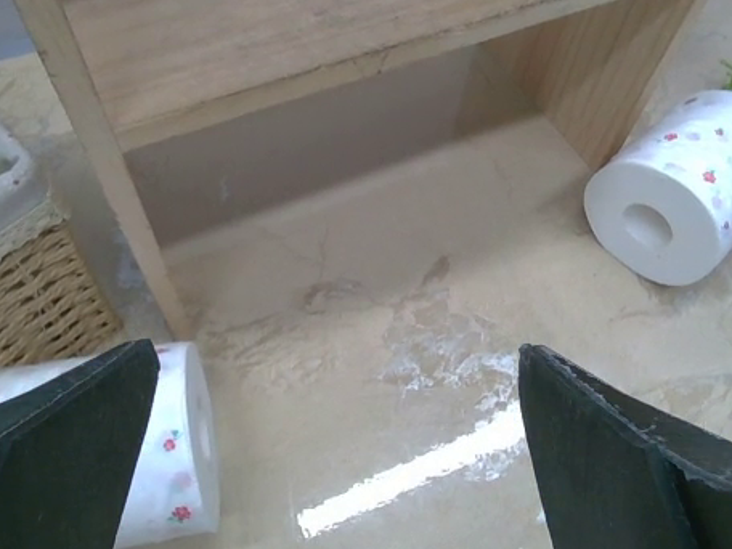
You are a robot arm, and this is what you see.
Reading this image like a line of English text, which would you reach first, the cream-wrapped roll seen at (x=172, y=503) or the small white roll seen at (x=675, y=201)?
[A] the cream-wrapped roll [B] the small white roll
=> A
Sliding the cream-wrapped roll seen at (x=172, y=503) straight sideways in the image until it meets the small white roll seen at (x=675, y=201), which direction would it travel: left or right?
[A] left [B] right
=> B
